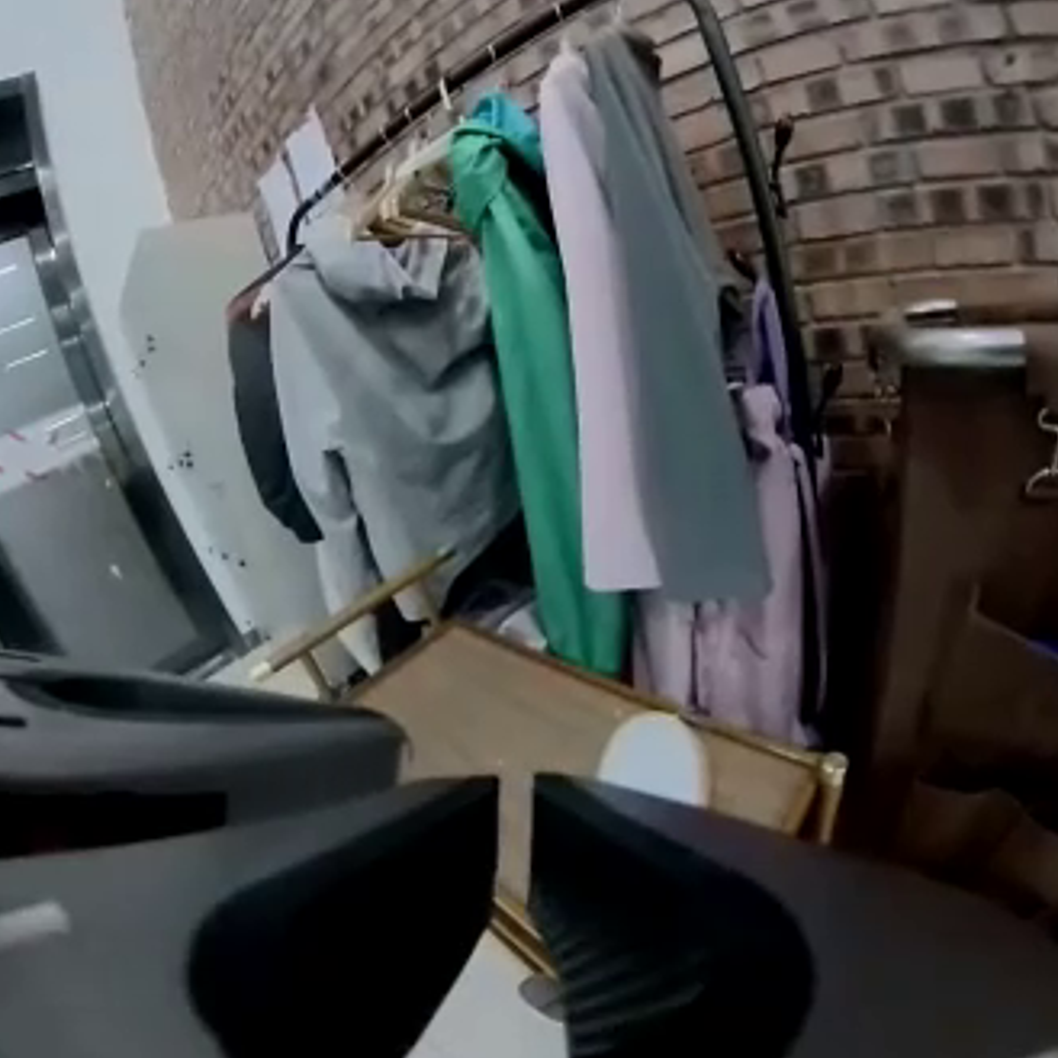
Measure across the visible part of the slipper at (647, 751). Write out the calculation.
Physical span ≈ 10.4 cm
Edges: (610, 741), (707, 767)
Apparent span = √((707 - 610)² + (767 - 741)²) = 100 px
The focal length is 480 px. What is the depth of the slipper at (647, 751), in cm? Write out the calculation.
Depth = focal length × physical span / apparent span = 480 × 10.4 / 100 = 49.9 cm
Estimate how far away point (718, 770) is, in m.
0.46
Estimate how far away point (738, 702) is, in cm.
58.5
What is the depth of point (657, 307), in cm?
36.5
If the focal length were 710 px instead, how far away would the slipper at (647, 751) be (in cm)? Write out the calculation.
Depth = focal length × physical span / apparent span = 710 × 10.4 / 100 = 73.8 cm
